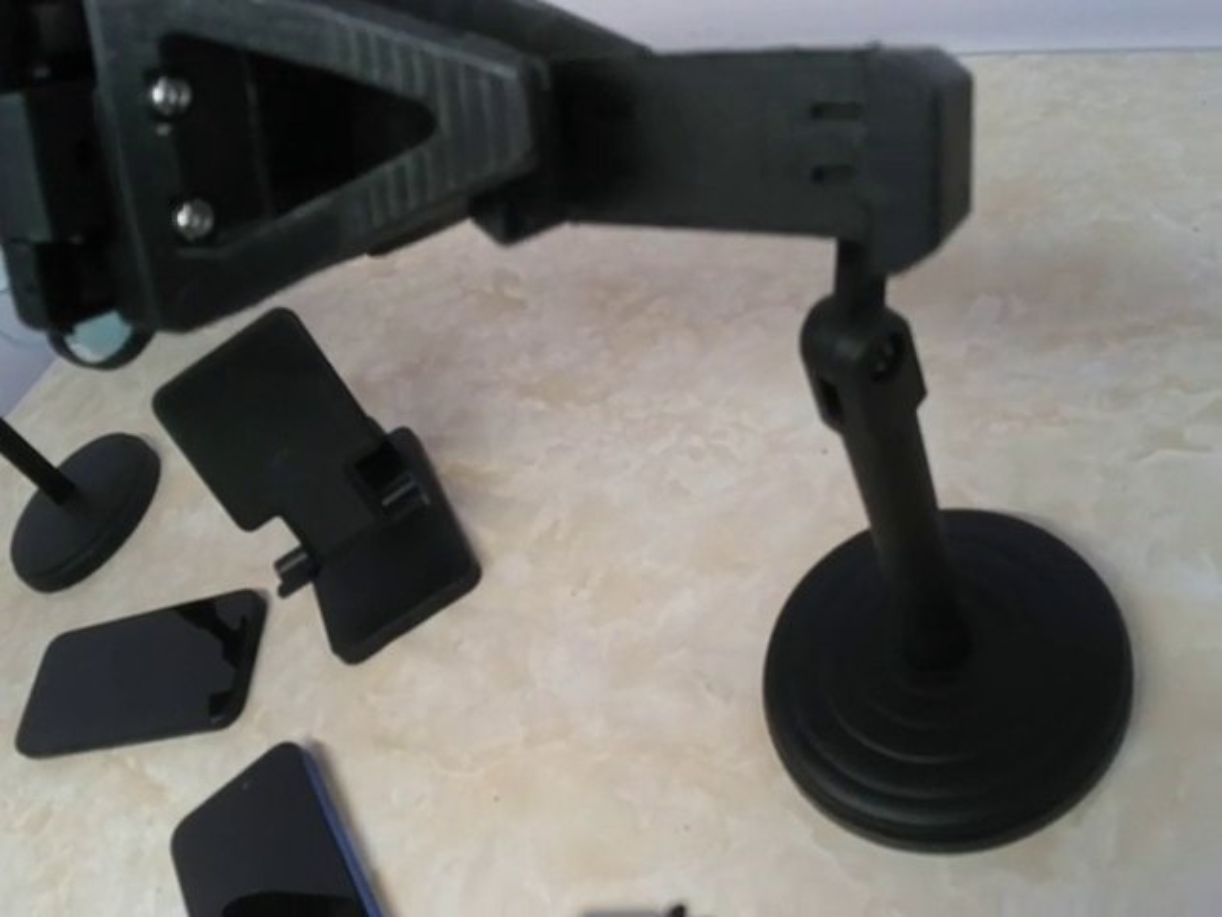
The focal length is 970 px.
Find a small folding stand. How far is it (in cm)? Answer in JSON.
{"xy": [273, 430], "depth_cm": 36.7}
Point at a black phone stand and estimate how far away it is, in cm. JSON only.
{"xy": [948, 673], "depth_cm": 27.2}
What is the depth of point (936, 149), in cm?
11.0
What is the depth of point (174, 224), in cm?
15.3
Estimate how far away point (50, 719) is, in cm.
43.3
